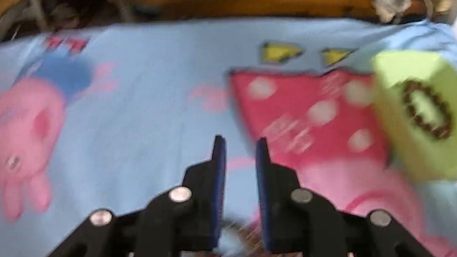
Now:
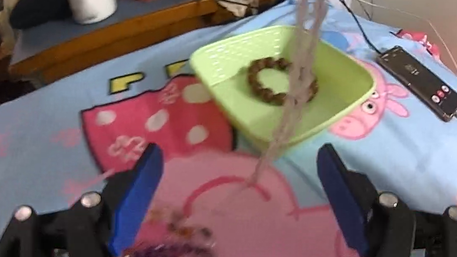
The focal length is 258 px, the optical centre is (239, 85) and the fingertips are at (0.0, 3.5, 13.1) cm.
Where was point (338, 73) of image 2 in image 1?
out of view
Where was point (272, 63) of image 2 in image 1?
[424, 88]
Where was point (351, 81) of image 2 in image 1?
out of view
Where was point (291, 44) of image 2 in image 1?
[440, 74]
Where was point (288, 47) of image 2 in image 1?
[437, 76]
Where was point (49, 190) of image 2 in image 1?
[177, 159]
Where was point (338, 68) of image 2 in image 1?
out of view
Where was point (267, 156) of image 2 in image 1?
[413, 182]
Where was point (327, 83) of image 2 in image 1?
out of view
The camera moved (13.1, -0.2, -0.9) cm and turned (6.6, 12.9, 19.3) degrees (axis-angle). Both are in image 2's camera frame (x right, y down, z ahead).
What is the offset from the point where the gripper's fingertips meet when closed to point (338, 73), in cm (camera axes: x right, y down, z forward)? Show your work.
In image 1: out of view, so can't triangulate
Depth by eye ≈ 31.3 cm
Right of the camera ≈ 12.7 cm
Down from the camera ≈ -1.5 cm
Offset = (right, down, depth) - fingertips = (12.7, -1.5, 31.3) - (0.0, 3.5, 13.1) = (12.7, -5.0, 18.2) cm
Between the fingers? no
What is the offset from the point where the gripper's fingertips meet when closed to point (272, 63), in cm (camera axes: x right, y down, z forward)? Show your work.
In image 1: (424, 88)
Lens distortion: too large to triangulate
Depth by eye ≈ 35.3 cm
Right of the camera = (x - centre x) * depth / focal length = (272 - 239) * 35.3 / 258 = 4.5 cm
Down from the camera = (y - centre y) * depth / focal length = (63 - 85) * 35.3 / 258 = -3.0 cm
Offset = (right, down, depth) - fingertips = (4.5, -3.0, 35.3) - (0.0, 3.5, 13.1) = (4.5, -6.5, 22.2) cm
Between the fingers? no
